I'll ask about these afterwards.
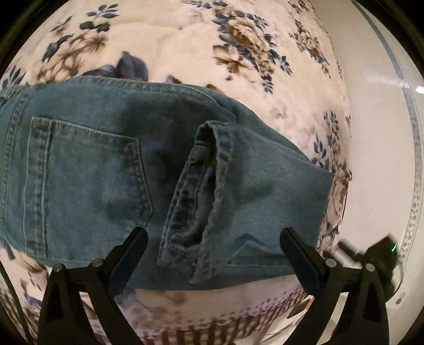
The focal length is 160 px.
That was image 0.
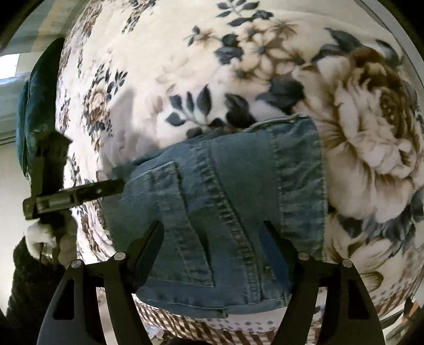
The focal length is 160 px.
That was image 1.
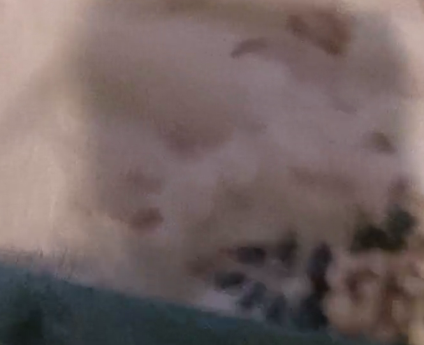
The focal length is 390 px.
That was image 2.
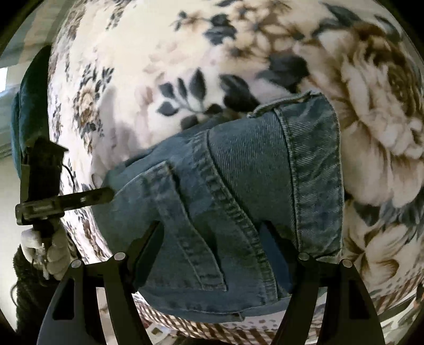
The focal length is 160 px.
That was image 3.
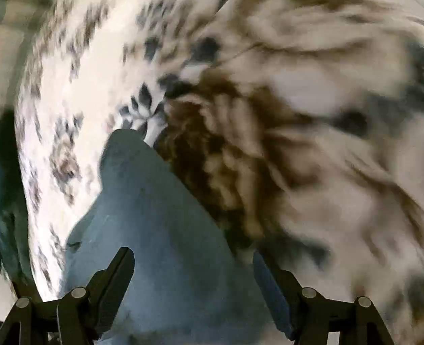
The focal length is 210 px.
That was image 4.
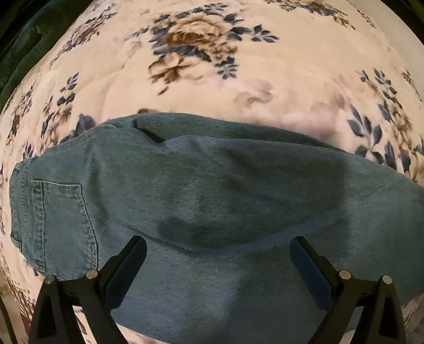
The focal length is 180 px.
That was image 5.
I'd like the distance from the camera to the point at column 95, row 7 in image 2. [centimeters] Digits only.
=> 12.7
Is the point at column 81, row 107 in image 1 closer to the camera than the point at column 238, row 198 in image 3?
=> No.
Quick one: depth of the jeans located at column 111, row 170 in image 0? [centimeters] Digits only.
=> 13.0
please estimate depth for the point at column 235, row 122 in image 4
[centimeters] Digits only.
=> 16.7
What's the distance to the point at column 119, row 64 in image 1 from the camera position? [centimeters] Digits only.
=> 20.7
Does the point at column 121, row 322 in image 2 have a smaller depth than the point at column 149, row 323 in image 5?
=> Yes.
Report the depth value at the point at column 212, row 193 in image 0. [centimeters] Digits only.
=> 15.2
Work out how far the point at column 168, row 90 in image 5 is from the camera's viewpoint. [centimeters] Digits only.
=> 18.8
